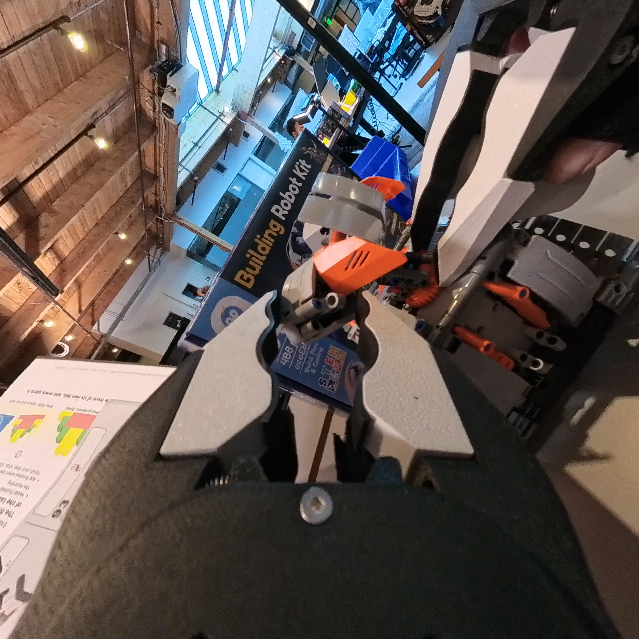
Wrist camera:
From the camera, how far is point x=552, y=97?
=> 8.6 cm
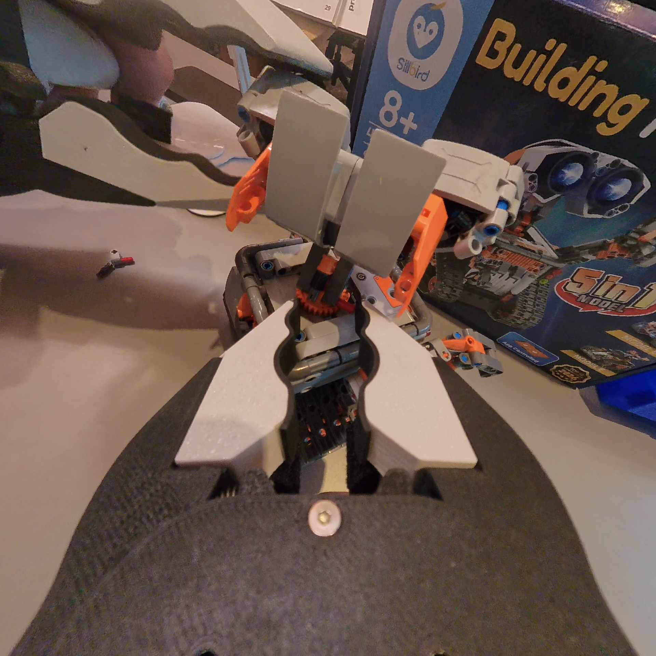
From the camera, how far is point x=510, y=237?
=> 21.7 cm
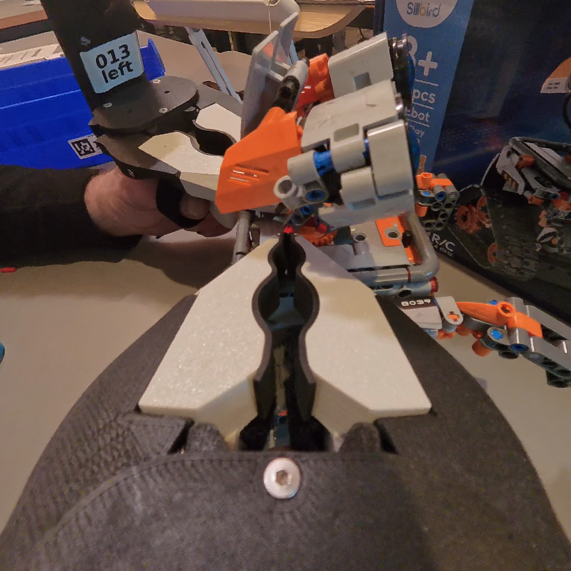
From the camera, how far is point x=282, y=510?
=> 4.8 cm
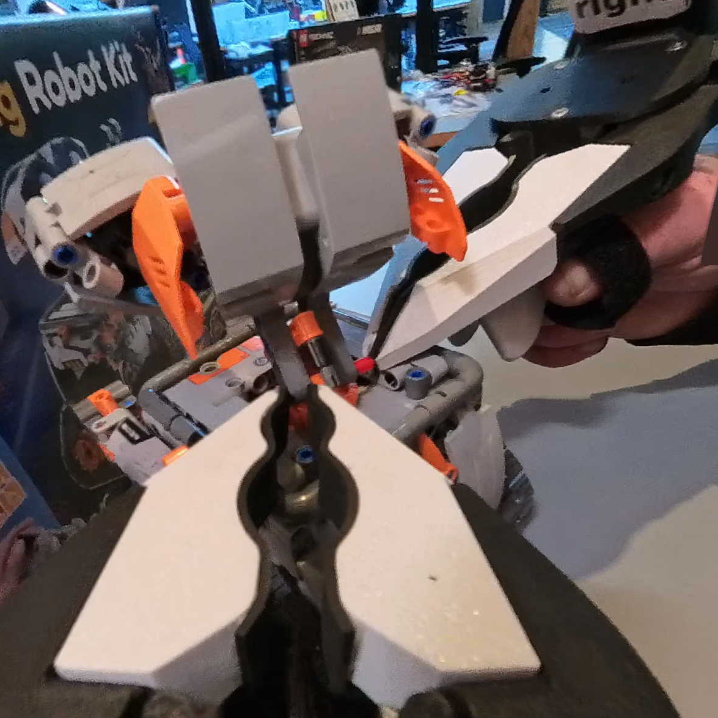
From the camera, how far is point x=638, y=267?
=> 18.9 cm
